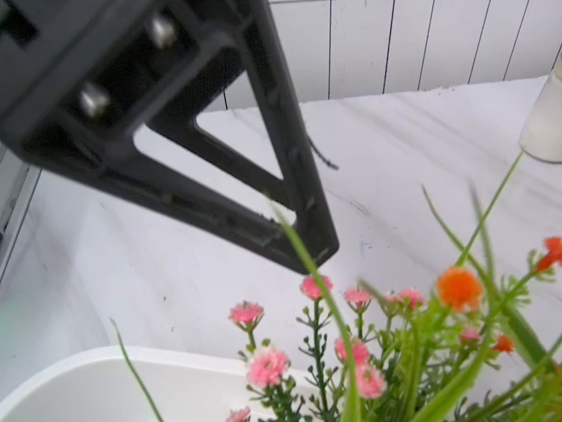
**Question:** How much further from the camera does the spot at column 78, row 368 appear to be than the spot at column 133, row 91?
**Answer:** 102 millimetres

**Question:** Could you estimate how far the spot at column 17, row 271 is from the camera?
**Answer:** 359 millimetres

**Question:** how far away is the spot at column 112, row 153 from the camera in this shot
**Answer:** 105 millimetres

**Question:** If I'm looking through this camera, how far away is the spot at column 191, row 15?
**Answer:** 100 millimetres

**Question:** Depth reading at the spot at column 102, row 74?
**Answer:** 102 millimetres

**Question:** What is the depth value of the spot at column 105, row 341?
**Answer:** 302 millimetres

